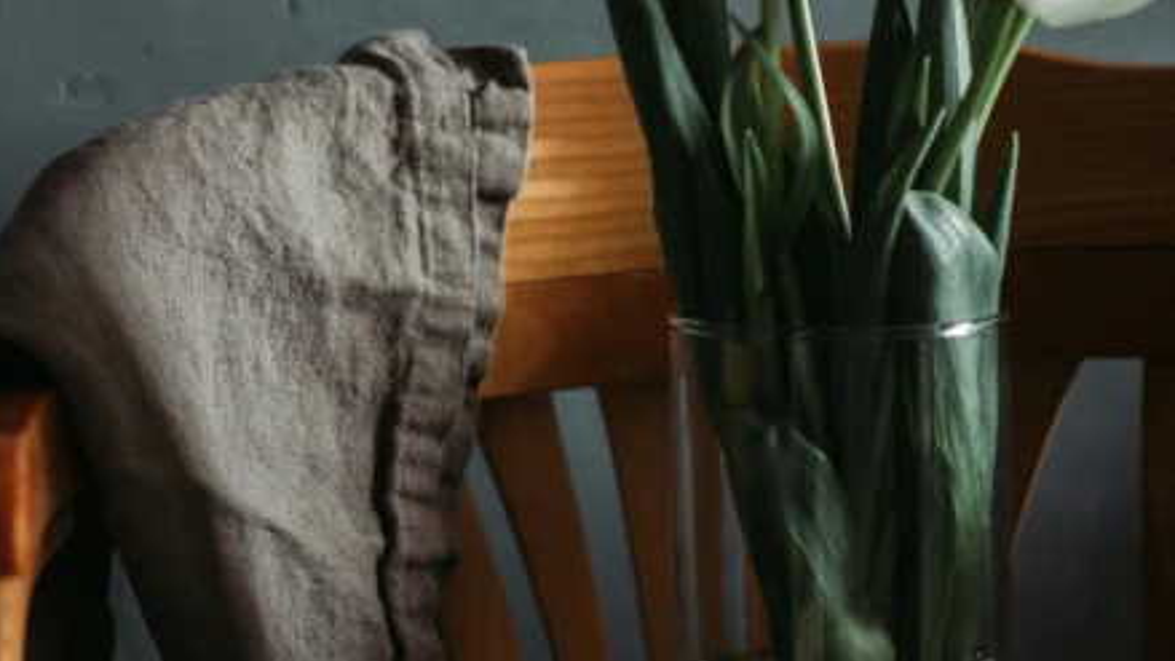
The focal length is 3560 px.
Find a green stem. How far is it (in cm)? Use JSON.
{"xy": [772, 41], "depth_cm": 116.0}
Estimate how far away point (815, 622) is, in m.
1.149
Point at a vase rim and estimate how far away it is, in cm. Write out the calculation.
Location: (847, 330)
Opposite edges: (673, 333), (1007, 322)
Size in the image = √((1007 - 673)² + (333 - 322)²) = 334 px
Actual size ≈ 11.0 cm
Distance = focal length × actual size / size in the image = 3560 × 11.0 / 334 = 117.2 cm
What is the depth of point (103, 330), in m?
1.253
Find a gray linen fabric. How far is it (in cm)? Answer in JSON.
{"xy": [279, 458], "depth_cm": 130.3}
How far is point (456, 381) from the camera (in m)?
1.358
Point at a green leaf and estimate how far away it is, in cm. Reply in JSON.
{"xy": [946, 437], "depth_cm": 115.3}
